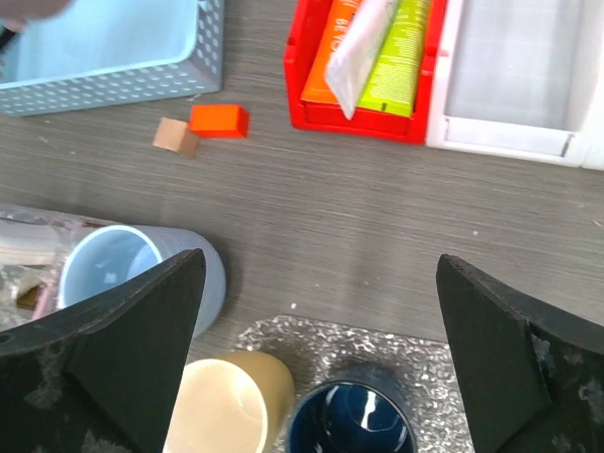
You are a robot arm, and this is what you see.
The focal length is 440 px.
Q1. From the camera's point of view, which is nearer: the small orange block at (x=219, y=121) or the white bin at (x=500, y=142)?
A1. The white bin.

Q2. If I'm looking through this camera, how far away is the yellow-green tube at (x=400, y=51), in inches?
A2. 14.4 inches.

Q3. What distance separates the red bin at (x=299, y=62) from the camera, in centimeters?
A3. 36.3 centimeters.

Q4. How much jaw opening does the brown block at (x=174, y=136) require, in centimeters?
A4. 4.1 centimeters.

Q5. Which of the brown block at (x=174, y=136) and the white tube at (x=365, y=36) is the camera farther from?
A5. The brown block.

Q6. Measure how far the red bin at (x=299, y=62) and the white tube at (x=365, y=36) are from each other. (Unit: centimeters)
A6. 5.8 centimeters.

